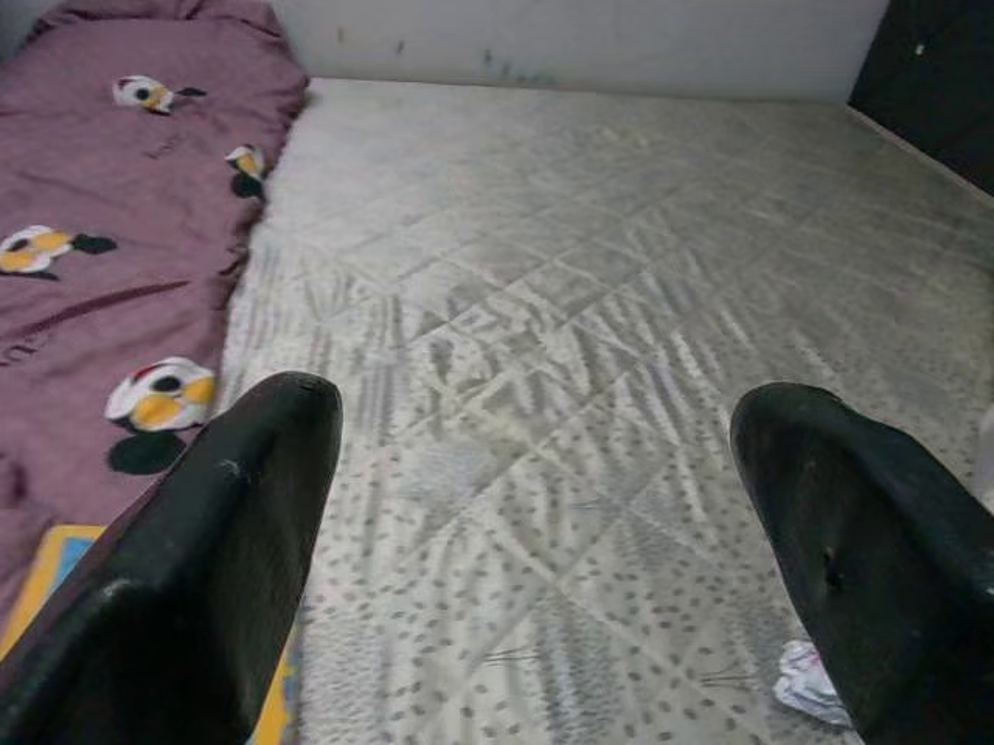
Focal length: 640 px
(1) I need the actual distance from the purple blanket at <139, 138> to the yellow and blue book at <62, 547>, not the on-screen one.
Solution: 28.8 inches
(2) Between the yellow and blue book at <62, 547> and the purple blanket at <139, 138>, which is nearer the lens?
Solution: the yellow and blue book
